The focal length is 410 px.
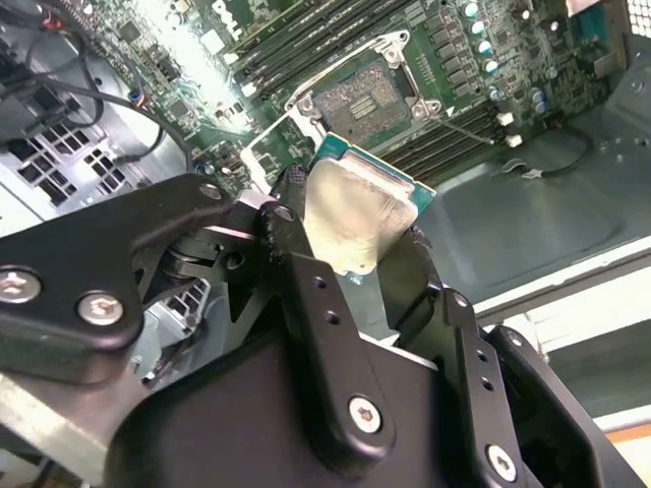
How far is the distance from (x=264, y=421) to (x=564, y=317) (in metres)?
0.492

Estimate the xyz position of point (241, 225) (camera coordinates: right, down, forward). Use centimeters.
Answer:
(-2.2, -0.5, 11.0)

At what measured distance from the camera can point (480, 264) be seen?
9.99 inches

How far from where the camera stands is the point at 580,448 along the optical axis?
3.33 inches

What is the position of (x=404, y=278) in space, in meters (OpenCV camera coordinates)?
(0.028, 0.012, 0.139)

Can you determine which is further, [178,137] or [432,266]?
[178,137]

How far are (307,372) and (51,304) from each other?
40mm

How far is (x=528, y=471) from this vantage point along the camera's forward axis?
0.072 meters

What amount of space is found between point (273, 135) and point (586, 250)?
8.97 inches

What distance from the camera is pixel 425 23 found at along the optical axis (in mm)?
270

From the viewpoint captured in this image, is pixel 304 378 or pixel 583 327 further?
pixel 583 327

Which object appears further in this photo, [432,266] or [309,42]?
[309,42]

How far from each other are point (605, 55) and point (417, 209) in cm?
22.1

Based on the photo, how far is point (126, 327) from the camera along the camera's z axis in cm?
6.0

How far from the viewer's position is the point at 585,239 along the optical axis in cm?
22.3

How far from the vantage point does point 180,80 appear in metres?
0.298

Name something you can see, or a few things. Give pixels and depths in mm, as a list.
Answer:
- cpu (361,219): 147 mm

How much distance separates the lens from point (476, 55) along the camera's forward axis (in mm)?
283
